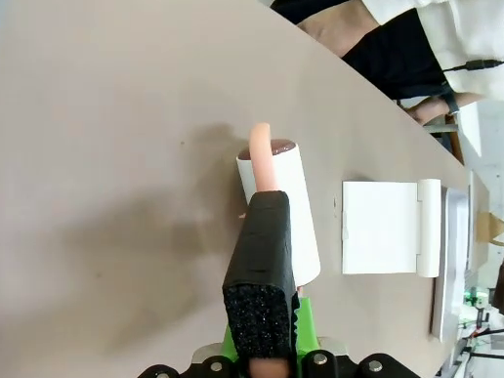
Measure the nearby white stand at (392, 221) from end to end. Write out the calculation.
Real size ≈ 10.1 cm
Opposite edges: (392, 182), (392, 273)
Apparent size = 273 − 182 = 91 px
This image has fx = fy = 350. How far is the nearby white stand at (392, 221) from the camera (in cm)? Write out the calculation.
Depth = focal length × real size / apparent size = 350 × 10.1 / 91 = 38.8 cm
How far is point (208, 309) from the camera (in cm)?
24.0
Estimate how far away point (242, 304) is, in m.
0.11
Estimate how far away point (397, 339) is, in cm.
54.2
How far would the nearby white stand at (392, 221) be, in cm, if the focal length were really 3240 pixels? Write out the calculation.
Depth = focal length × real size / apparent size = 3240 × 10.1 / 91 = 359.6 cm
